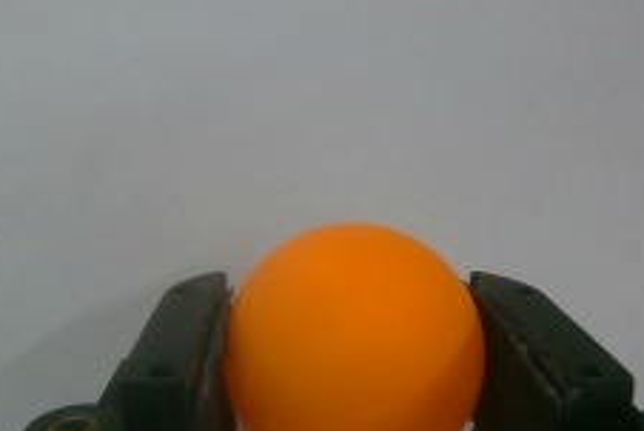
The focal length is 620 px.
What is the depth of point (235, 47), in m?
0.172
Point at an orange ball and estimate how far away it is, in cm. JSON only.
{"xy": [357, 341], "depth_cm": 7.4}
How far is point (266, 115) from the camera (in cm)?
15.9
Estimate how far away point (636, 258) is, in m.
0.156
